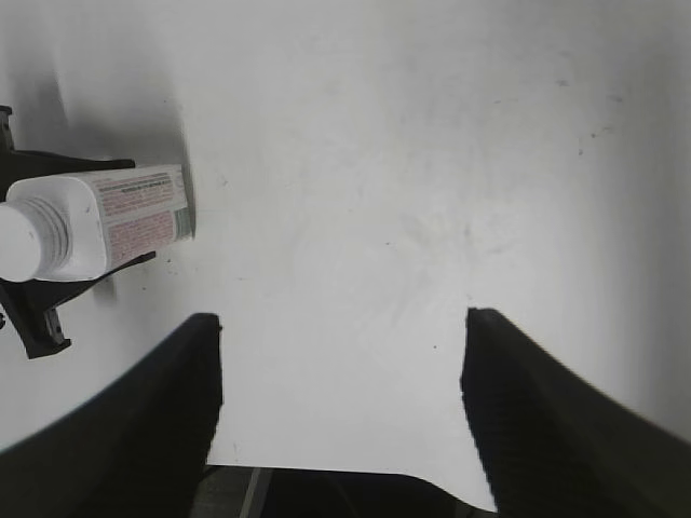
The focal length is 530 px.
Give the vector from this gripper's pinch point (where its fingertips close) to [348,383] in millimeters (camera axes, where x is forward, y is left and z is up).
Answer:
(247, -1, -75)

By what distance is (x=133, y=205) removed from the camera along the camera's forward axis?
0.309m

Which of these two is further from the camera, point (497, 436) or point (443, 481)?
point (443, 481)

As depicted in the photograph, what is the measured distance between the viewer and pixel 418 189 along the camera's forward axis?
322 millimetres

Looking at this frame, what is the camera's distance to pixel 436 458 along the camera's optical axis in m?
0.360

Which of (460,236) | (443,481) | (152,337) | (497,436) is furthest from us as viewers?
(152,337)

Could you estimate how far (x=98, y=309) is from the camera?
0.420m

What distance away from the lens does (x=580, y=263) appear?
11.96 inches

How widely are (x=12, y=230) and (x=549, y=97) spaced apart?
286 millimetres

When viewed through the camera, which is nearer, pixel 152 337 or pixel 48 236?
pixel 48 236

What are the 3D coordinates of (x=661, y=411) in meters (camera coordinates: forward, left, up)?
(0.310, -0.182, -0.100)

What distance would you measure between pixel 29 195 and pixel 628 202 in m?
0.320

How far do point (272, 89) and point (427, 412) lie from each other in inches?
9.23

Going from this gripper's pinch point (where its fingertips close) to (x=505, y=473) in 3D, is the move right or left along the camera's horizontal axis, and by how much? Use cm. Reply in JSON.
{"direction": "right", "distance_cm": 3.0}

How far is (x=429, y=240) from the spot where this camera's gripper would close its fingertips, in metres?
0.214

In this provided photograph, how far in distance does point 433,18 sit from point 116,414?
27.8 centimetres

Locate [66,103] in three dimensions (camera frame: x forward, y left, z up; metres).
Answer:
(0.385, 0.203, 0.098)

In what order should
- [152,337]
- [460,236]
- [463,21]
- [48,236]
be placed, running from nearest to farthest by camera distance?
1. [48,236]
2. [463,21]
3. [460,236]
4. [152,337]

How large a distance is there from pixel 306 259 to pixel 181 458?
0.855ft

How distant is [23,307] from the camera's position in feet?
1.126

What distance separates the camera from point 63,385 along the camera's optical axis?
0.451m

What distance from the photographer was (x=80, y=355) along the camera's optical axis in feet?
1.433

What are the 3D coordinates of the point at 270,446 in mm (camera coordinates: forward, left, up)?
(400, 58, -155)

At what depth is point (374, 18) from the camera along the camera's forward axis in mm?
308

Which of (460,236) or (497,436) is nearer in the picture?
(497,436)

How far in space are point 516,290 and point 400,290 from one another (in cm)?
7.1

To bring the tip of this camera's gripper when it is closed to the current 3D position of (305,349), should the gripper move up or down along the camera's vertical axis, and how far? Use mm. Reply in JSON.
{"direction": "down", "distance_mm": 52}
